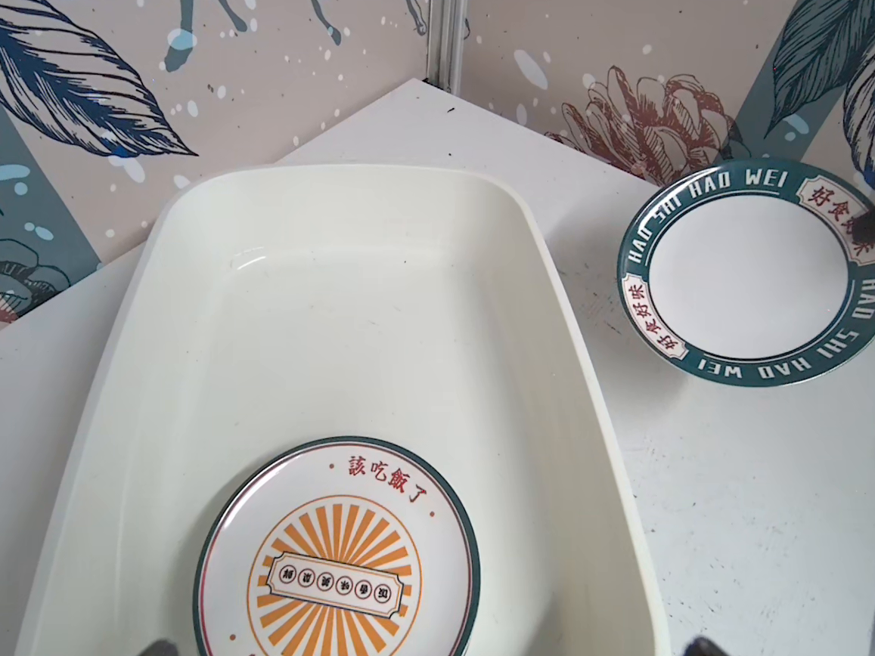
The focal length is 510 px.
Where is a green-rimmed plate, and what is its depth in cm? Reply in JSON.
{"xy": [756, 295], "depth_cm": 38.8}
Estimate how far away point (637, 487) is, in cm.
40.9
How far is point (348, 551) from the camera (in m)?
0.345
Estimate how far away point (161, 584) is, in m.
0.340
